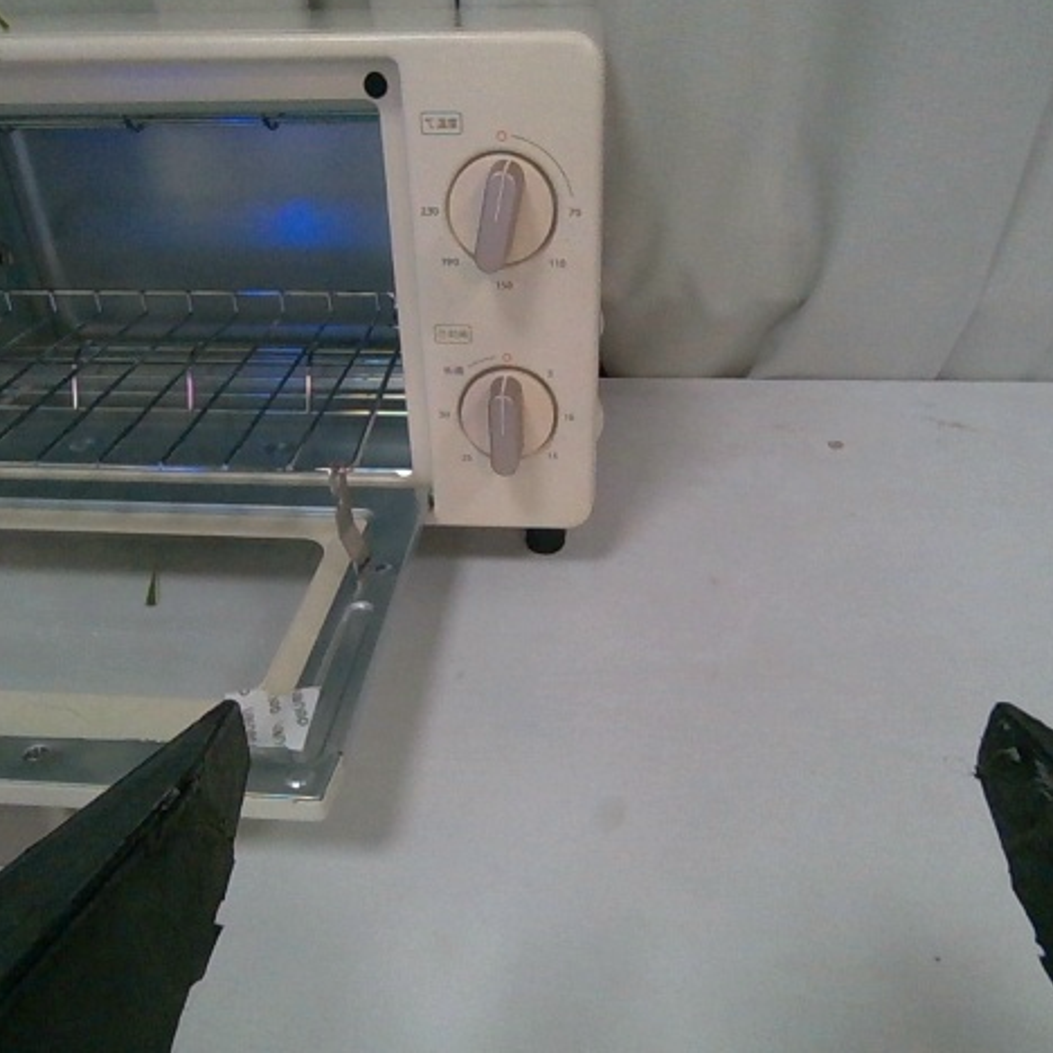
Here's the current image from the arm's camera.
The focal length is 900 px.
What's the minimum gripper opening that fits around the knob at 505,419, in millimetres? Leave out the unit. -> 34
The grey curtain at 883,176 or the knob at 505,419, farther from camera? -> grey curtain
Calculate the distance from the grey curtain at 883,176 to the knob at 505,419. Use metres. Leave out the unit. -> 0.291
